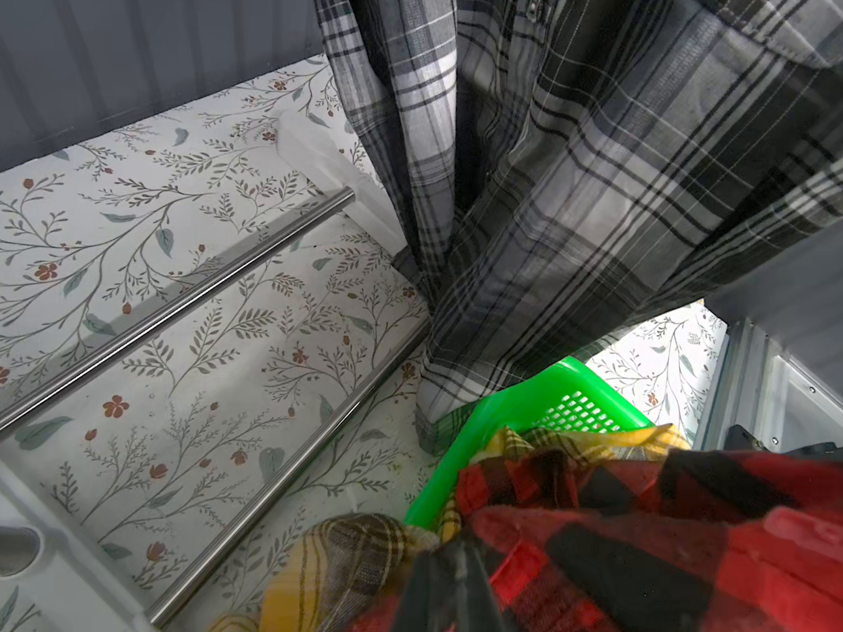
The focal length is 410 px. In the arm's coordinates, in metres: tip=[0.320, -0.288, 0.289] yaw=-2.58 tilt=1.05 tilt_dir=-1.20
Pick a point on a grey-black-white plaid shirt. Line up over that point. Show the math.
Grey-black-white plaid shirt: pixel (615, 131)
Going straight down, the gripper lands at: (359, 587)
Gap right in the image ≈ 0.076 m
Gap up in the image ≈ 0.166 m
Image right, in the arm's axes = (cos(yaw), sin(yaw)) = (cos(-2.58), sin(-2.58)) = (-0.846, -0.533)
Image up, in the arm's axes = (-sin(yaw), cos(yaw)) = (0.533, -0.846)
Move = gap right * image right + gap up * image up = 0.076 * (-0.846, -0.533) + 0.166 * (0.533, -0.846) = (0.024, -0.181) m
New position = tip + move = (0.320, -0.288) + (0.024, -0.181) = (0.344, -0.469) m
Distance to move = sqrt(0.024^2 + (-0.181)^2) = 0.183 m
Lined up before moving (within 0.02 m)? 0.183 >= 0.02, so no
